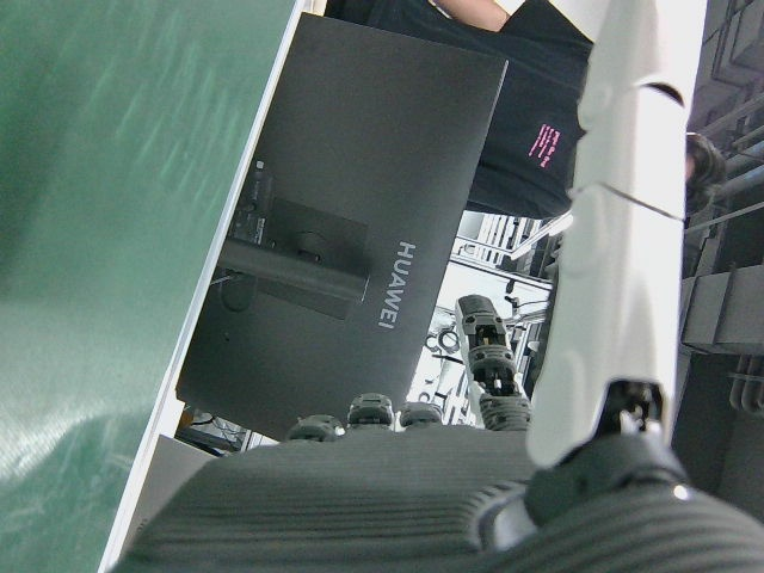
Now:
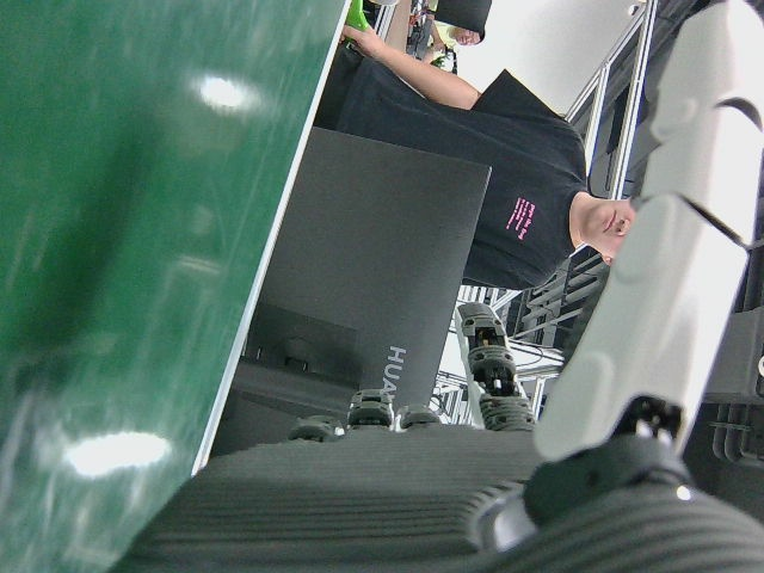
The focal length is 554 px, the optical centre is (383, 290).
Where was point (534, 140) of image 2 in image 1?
[562, 64]
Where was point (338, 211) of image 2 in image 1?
[351, 105]
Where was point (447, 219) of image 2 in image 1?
[460, 112]
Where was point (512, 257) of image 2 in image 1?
[533, 185]
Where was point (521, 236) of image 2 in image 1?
[543, 164]
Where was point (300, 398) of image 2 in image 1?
[309, 284]
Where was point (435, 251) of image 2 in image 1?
[446, 146]
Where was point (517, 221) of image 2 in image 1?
[540, 148]
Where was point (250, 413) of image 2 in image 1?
[262, 306]
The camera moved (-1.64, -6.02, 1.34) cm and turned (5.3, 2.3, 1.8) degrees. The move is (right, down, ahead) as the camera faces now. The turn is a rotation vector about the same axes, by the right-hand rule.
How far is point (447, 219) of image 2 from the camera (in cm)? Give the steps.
In image 1: (460, 112)
Lens distortion: small
Without the rotation = (460, 112) rotated by (-5.3, -2.3, -1.8) degrees = (431, 166)
Disparity in y = 166 - 219 = -53 px
Pixels from centre = 166 - 290 = -124 px
Depth = (focal length · move down - pixels from centre · move ahead) / disparity = (554 · (-6.02) - (-124) · 1.34) / (-53) = (-3335.08 - (-166.16)) / (-53) = -3168.92 / (-53) = 59.8 cm
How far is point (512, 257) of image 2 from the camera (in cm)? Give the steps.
In image 1: (533, 185)
Lens distortion: small
Without the rotation = (533, 185) rotated by (-5.3, -2.3, -1.8) degrees = (505, 234)
Disparity in y = 234 - 257 = -23 px
Pixels from centre = 234 - 290 = -56 px
Depth = (focal length · move down - pixels from centre · move ahead) / disparity = (554 · (-6.02) - (-56) · 1.34) / (-23) = (-3335.08 - (-75.04)) / (-23) = -3260.04 / (-23) = 141.7 cm
